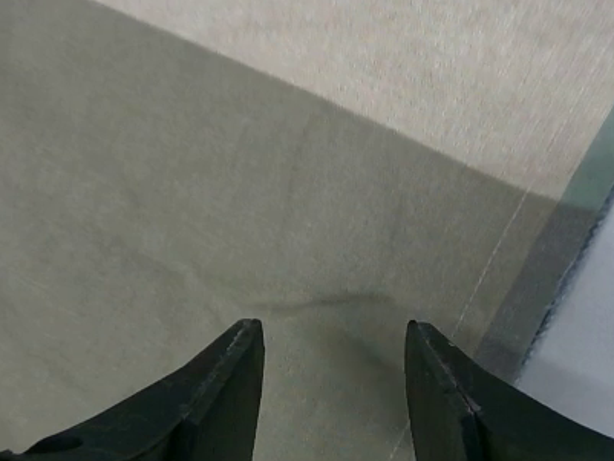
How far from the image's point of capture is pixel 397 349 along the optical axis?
17.9 centimetres

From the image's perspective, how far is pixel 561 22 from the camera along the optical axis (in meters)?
0.165

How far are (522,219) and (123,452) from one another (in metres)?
0.132

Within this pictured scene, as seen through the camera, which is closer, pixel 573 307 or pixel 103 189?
pixel 573 307

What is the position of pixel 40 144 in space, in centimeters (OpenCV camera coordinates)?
(-9.2, -3.0, 21.3)

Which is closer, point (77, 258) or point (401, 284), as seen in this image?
point (401, 284)

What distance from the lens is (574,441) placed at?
71mm

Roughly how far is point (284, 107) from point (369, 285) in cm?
6.0

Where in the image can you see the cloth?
[230,112]

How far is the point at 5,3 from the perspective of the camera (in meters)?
0.215

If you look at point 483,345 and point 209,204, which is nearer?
point 483,345

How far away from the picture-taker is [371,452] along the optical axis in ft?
0.602

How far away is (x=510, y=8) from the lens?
0.552ft

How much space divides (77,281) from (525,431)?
0.172 metres

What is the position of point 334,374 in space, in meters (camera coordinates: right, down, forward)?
(0.009, 0.044, 0.185)

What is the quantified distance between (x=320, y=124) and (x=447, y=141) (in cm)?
3.8

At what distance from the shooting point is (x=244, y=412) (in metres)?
0.127

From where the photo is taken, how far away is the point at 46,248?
0.213 meters
